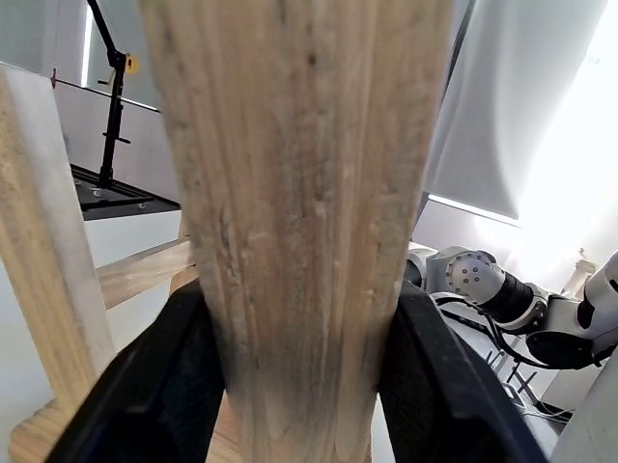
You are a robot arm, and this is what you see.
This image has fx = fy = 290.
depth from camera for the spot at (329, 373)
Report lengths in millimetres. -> It's 72mm away.
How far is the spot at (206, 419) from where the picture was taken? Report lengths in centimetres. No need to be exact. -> Around 7cm.
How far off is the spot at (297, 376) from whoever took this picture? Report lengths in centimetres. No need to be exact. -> Looks like 7cm.
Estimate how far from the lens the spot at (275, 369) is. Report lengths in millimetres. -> The spot at (275, 369) sits about 71mm away.
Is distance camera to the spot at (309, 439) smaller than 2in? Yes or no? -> No
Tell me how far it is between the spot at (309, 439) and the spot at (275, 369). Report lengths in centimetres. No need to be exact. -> Somewhere around 3cm.
